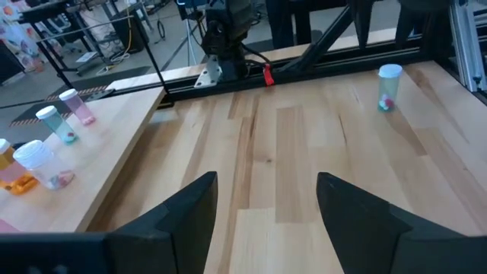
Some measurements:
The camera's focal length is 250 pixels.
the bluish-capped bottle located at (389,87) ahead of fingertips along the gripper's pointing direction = 251 millimetres.
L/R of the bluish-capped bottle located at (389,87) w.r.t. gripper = Right.
